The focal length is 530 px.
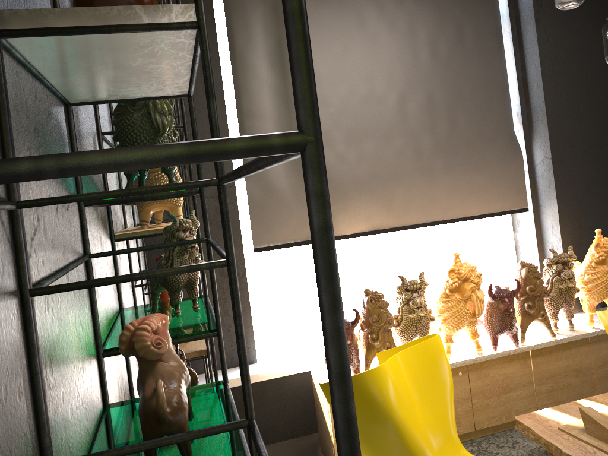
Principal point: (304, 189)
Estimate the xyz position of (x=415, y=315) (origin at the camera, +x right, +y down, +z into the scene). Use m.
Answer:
(0.67, 0.75, 3.14)

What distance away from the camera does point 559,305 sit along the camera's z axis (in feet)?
11.3

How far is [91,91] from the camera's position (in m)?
1.06

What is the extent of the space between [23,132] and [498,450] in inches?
128

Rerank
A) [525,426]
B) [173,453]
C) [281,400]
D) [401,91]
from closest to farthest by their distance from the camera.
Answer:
[173,453] < [525,426] < [281,400] < [401,91]

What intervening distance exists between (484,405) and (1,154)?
3.33 metres

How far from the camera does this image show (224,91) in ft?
12.6

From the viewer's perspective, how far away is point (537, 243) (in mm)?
4107

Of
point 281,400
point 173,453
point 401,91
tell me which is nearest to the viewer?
point 173,453

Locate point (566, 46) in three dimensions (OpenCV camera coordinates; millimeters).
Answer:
(1983, -1082, 3964)

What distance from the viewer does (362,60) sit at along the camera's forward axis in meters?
3.79

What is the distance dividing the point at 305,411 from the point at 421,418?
144cm

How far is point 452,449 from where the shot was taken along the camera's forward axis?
2392 millimetres

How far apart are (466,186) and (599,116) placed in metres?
1.16

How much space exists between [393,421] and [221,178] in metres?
1.92

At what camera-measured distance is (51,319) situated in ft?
2.62

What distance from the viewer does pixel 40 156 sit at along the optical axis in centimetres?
22

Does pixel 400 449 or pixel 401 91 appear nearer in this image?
pixel 400 449

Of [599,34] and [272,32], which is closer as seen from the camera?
[272,32]

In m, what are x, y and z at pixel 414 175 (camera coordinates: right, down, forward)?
(0.81, -0.11, 3.86)

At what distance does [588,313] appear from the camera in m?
3.53

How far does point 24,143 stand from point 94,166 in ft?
2.06

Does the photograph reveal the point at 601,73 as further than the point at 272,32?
Yes
